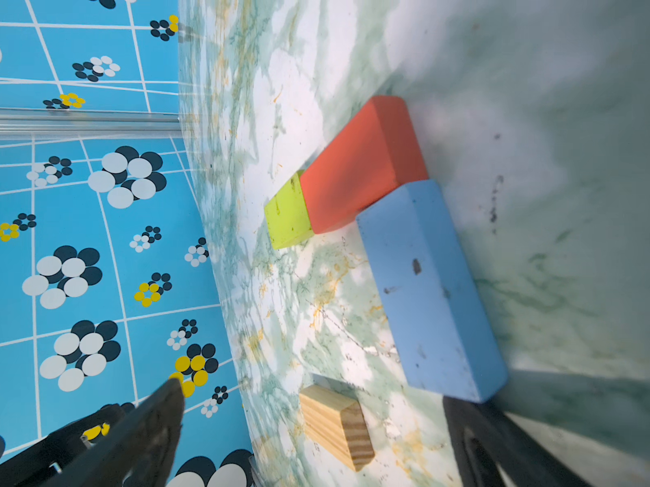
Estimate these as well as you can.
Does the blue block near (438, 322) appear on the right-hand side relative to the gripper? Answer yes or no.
yes

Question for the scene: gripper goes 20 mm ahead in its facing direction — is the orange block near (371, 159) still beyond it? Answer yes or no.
yes

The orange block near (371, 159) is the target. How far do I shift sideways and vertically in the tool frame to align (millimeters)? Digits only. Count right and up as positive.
+21, +69

